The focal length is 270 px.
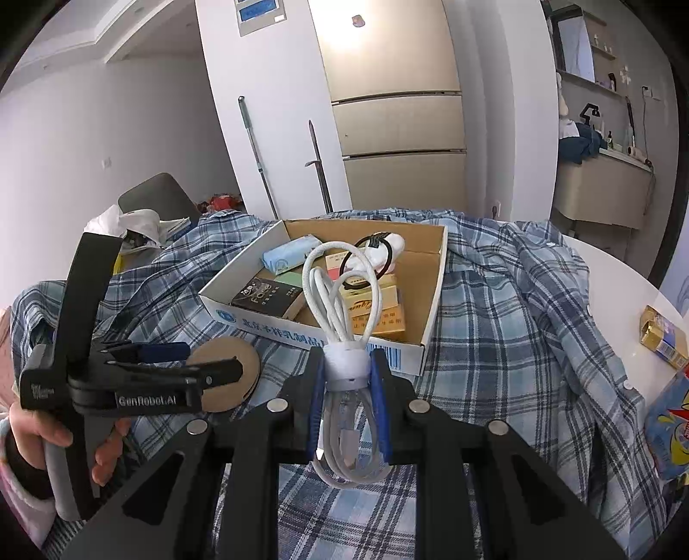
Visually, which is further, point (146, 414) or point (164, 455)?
point (146, 414)

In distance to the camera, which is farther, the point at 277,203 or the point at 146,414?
the point at 277,203

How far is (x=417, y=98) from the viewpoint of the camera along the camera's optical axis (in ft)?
2.61

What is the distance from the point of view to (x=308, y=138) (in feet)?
4.75

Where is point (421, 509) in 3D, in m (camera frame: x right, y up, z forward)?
(0.018, -0.050, 0.042)

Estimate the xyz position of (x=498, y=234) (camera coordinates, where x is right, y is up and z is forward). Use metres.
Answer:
(0.193, 0.066, 0.286)

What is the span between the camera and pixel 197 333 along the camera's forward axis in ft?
0.92

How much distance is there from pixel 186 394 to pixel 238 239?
0.39 metres

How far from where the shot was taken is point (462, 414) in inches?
6.39

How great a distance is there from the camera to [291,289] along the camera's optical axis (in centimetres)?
26.3

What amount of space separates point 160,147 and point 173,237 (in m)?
2.70

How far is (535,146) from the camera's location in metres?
0.82

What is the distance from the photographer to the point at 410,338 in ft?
0.74

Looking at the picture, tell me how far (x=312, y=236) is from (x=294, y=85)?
145.0 centimetres

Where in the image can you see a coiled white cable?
[345,328]

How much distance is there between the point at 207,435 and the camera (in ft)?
0.20

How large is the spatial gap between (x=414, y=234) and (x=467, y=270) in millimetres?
79

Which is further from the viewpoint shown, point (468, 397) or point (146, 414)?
point (468, 397)
